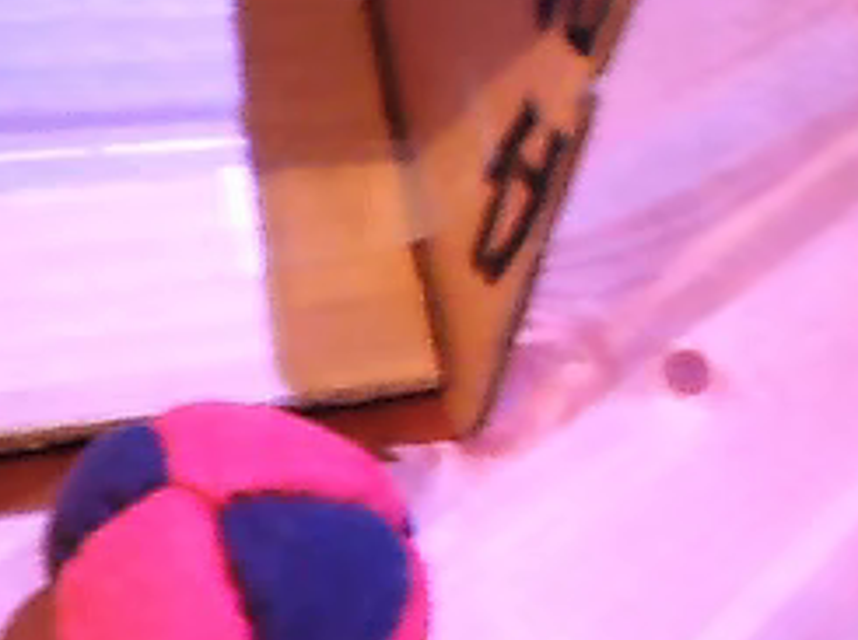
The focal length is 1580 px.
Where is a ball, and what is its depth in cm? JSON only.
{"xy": [232, 547], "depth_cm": 20.4}
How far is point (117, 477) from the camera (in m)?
0.212
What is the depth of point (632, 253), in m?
0.335
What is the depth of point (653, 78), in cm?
37.7
